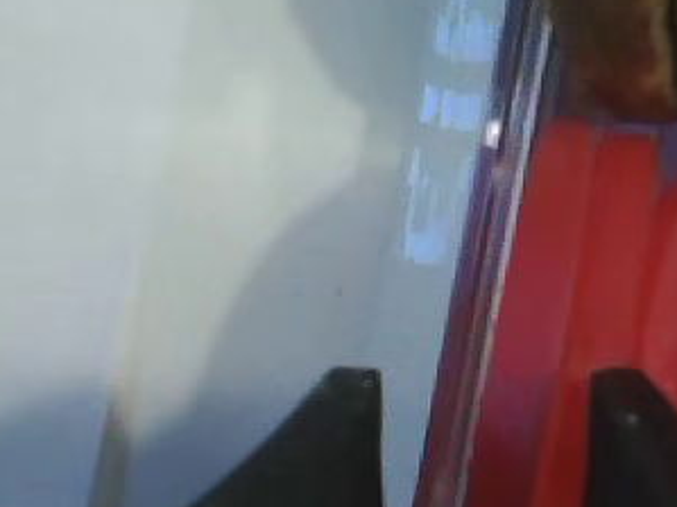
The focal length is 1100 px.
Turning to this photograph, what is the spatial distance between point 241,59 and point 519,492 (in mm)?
92

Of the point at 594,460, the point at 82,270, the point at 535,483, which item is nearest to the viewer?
the point at 594,460

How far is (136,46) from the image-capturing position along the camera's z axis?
7.47 inches

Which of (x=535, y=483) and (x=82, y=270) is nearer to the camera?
(x=535, y=483)

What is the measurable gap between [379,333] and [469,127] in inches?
1.59

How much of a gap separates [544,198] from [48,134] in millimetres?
90

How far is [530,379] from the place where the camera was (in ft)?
0.443

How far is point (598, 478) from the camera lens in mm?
109

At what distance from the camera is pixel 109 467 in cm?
19.5

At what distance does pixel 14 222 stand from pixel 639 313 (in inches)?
4.04

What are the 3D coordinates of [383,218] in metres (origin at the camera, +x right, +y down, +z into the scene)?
(0.008, -0.006, 0.196)

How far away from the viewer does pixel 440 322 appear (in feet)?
0.651

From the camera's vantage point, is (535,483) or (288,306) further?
(288,306)

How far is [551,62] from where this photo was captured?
15.2 cm

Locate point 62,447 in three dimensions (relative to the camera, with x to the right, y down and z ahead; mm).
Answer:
(-45, 32, 194)

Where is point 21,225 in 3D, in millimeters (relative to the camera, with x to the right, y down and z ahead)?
(-51, -5, 190)

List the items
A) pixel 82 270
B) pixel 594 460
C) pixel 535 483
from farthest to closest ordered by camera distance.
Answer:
pixel 82 270 → pixel 535 483 → pixel 594 460

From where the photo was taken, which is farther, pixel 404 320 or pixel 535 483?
pixel 404 320

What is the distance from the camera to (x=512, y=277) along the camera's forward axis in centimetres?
13.7

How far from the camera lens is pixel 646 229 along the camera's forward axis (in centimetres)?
15.3

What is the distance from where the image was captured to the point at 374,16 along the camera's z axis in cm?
19.3

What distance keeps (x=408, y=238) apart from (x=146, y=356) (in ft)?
0.160

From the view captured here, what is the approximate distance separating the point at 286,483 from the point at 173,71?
4.44 inches
